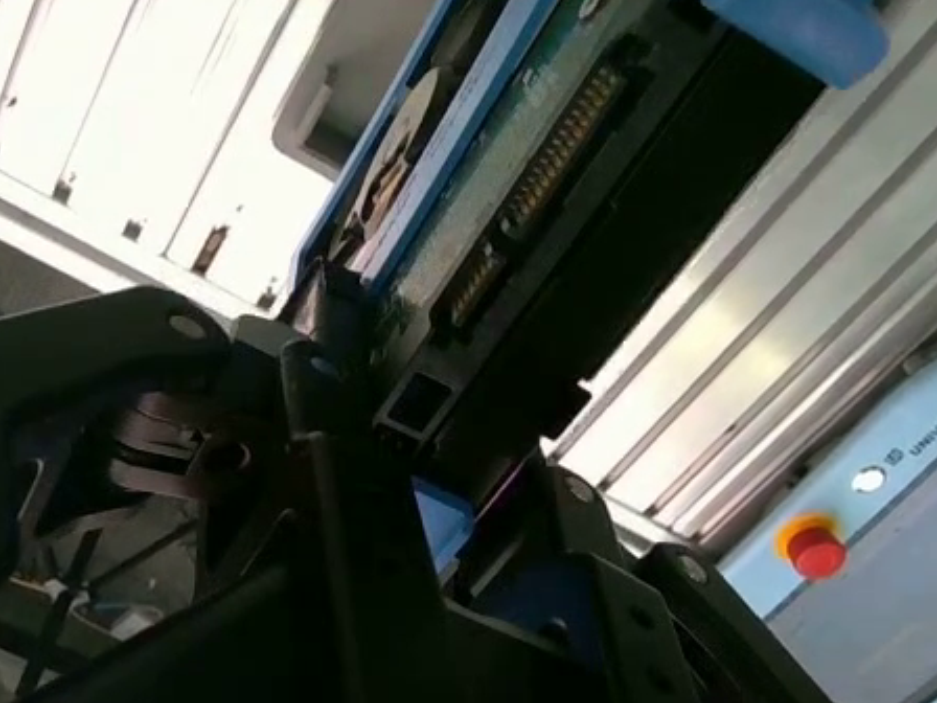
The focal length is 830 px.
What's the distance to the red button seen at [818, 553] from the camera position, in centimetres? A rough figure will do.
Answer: about 47 cm
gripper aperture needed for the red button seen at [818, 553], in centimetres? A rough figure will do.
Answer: about 3 cm
